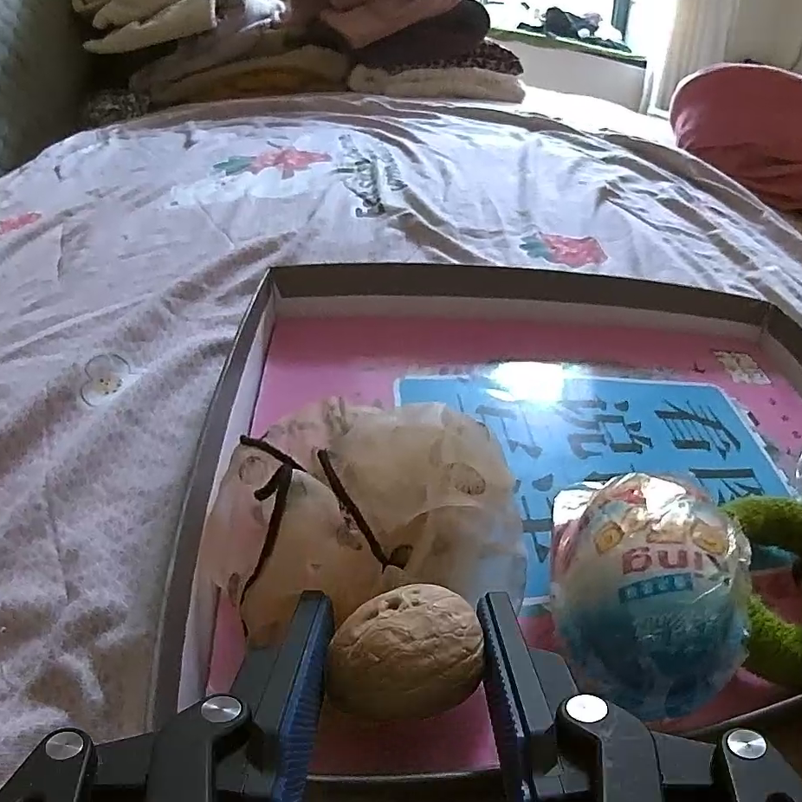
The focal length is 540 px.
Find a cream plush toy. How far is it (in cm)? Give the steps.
Pixel: (410, 482)
Edge pixels: (202, 541), (514, 481)
Size in pixels = sqrt((514 - 202)**2 + (541 - 481)**2) = 318 px
Real size ~ 8.3 cm
Depth = focal length * real size / size in pixels = 540 * 8.3 / 318 = 14.1 cm
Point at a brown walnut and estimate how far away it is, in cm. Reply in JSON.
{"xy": [406, 651], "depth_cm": 9.8}
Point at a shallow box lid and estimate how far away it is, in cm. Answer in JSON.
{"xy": [510, 283], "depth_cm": 26.4}
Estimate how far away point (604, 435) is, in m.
0.210
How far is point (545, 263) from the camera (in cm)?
34.1
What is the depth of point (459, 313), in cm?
26.7
